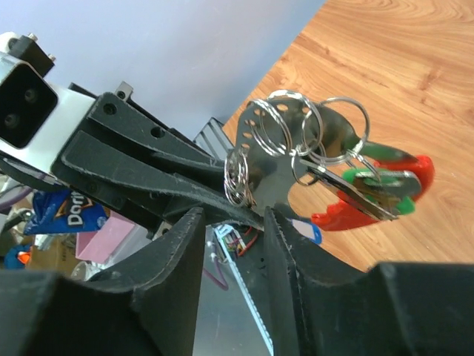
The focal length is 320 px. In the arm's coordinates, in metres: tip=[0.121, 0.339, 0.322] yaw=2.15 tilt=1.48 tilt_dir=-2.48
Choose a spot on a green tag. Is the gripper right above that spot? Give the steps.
Green tag: pixel (406, 205)
Where the gripper would land: (423, 307)
Offset right in the image ≈ 0.069 m (measured parallel to the ground, though from here the point appears left of the landing spot)
Offset up in the image ≈ -0.006 m (measured parallel to the ground, though from here the point appears above the landing spot)
Image right, in the arm's axes = (cos(yaw), sin(yaw)) = (cos(2.15), sin(2.15)) = (-0.547, 0.837)
Image up, in the arm's axes = (-sin(yaw), cos(yaw)) = (-0.837, -0.547)
Move = offset right * image right + offset up * image up = 0.069 * (-0.547, 0.837) + (-0.006) * (-0.837, -0.547) = (-0.033, 0.061) m
Target = tip + move = (0.121, 0.339) + (-0.033, 0.061) = (0.088, 0.400) m
Distance to move = sqrt((-0.033)^2 + 0.061^2) = 0.069 m
Lined up (within 0.02 m)? 0.069 >= 0.02, so no
